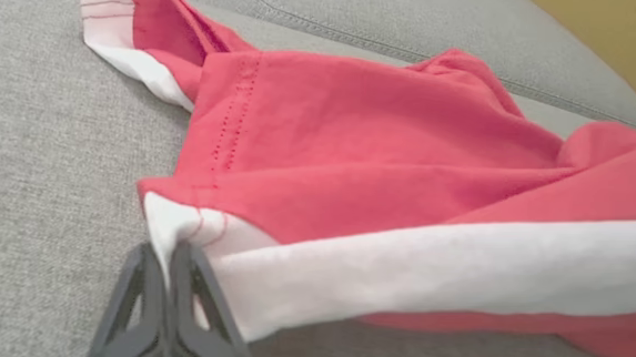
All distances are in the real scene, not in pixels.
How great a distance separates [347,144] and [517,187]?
0.163 feet

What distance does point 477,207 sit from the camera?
16.9cm

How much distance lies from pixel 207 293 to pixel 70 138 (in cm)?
10.5

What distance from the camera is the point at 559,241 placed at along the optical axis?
149 mm

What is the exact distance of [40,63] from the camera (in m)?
0.194

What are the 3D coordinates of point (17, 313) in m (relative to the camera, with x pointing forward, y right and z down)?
(0.112, -0.068, 0.031)

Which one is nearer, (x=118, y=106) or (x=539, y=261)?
(x=539, y=261)

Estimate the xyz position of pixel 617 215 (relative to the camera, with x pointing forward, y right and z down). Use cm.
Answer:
(17.0, 7.8, 1.1)

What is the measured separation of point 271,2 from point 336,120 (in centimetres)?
39.9

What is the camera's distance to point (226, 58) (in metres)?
0.186

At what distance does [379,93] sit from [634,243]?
8.3cm

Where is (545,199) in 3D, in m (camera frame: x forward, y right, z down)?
(0.167, 0.059, 0.006)

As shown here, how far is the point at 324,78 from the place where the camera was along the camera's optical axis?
191 mm

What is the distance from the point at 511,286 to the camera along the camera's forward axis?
14.2 cm

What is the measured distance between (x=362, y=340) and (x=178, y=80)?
0.363 feet

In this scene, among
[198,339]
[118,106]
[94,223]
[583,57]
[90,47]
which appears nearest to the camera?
[198,339]

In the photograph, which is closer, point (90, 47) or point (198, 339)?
point (198, 339)

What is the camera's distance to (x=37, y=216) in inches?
5.33

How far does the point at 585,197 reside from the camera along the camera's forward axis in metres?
0.172

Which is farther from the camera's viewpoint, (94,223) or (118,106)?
(118,106)

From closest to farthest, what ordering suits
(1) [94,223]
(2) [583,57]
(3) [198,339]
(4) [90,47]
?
(3) [198,339] → (1) [94,223] → (4) [90,47] → (2) [583,57]

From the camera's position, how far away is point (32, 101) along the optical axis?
17.3cm

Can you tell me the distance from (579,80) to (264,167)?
24.11 inches
